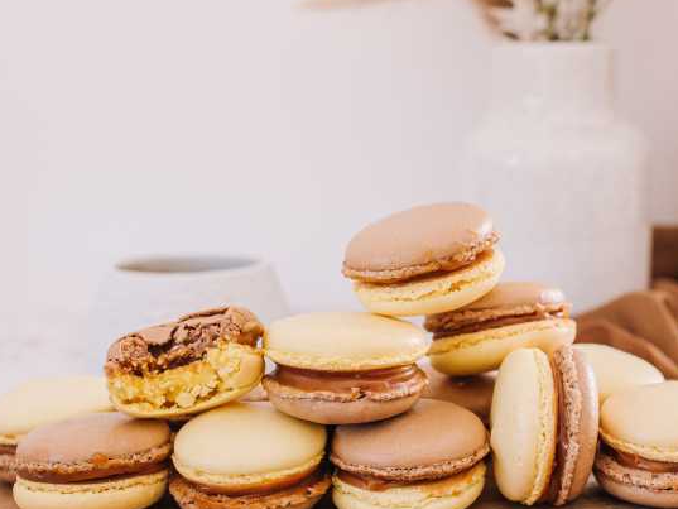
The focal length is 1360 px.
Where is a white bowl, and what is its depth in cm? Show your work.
Position in the image: (177, 294)
Edges: (92, 312), (275, 275)
Span in pixels = √((275 - 92)² + (312 - 275)²) = 187 px
Real span ≈ 7.0 cm
Depth = focal length · real span / span in pixels = 1360 · 7.0 / 187 = 50.9 cm
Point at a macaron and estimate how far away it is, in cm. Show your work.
Position in the image: (424, 259)
Edges: (344, 274), (498, 240)
Span in pixels = √((498 - 344)² + (274 - 240)²) = 158 px
Real span ≈ 4.8 cm
Depth = focal length · real span / span in pixels = 1360 · 4.8 / 158 = 41.3 cm
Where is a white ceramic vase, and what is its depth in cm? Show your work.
Position in the image: (561, 172)
Edges: (528, 44), (597, 303)
Span in pixels = √((597 - 528)² + (303 - 44)²) = 268 px
Real span ≈ 11.4 cm
Depth = focal length · real span / span in pixels = 1360 · 11.4 / 268 = 57.9 cm
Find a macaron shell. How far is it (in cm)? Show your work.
Position in the image: (344, 342)
Edges: (265, 341), (431, 342)
Span in pixels = √((431 - 265)² + (342 - 341)²) = 166 px
Real span ≈ 4.8 cm
Depth = focal length · real span / span in pixels = 1360 · 4.8 / 166 = 39.3 cm
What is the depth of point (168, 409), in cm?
40.1
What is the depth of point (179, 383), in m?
0.399
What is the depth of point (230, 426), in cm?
39.7
